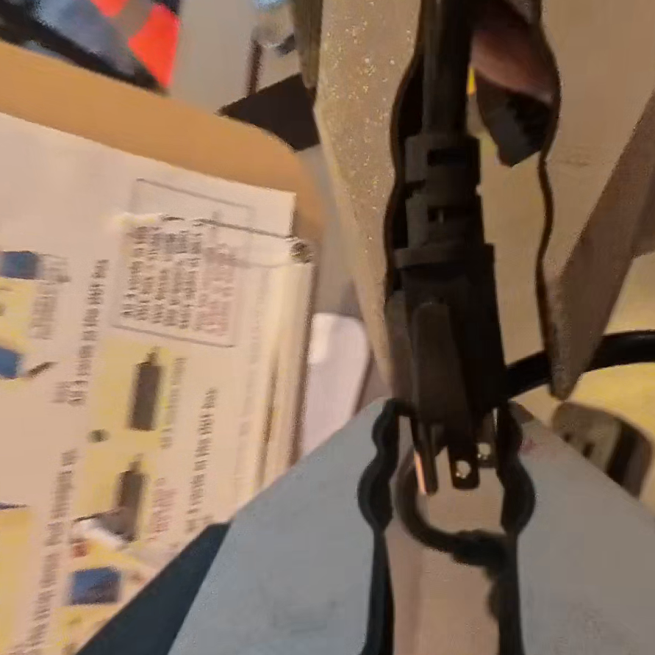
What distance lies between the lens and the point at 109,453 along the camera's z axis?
0.321m

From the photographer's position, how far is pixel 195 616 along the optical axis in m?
0.077

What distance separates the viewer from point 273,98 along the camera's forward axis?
2.020ft

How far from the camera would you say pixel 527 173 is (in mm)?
370

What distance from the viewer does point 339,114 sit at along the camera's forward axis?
14.2cm

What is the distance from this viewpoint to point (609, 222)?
10.9 centimetres

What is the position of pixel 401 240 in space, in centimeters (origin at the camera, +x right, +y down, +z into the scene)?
(1.8, -1.7, 13.4)

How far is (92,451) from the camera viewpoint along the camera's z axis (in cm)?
32.0

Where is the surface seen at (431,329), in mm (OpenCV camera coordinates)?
(22, 1, 117)

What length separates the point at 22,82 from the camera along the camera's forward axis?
370 mm

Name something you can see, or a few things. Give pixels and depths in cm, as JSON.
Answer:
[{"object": "black plug", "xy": [451, 337], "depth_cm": 11.7}]
